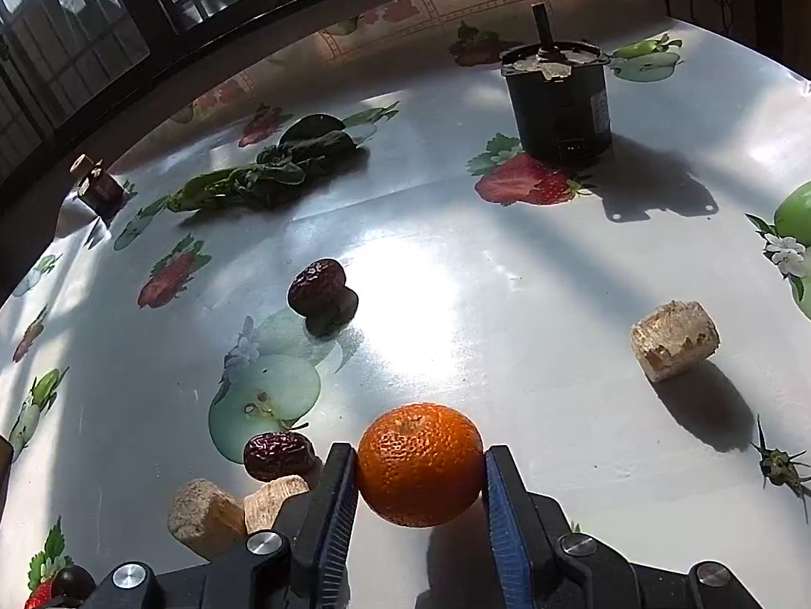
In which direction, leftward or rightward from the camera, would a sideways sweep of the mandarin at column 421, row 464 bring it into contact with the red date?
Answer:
leftward
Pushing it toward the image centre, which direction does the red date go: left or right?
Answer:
right
